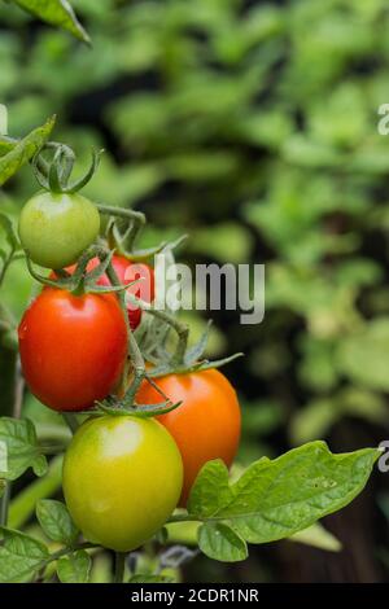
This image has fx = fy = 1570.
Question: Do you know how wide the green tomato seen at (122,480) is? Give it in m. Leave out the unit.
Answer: 0.040

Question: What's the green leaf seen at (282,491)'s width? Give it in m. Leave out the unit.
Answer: 0.027

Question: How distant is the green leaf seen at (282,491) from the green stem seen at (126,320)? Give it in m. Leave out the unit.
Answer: 0.081

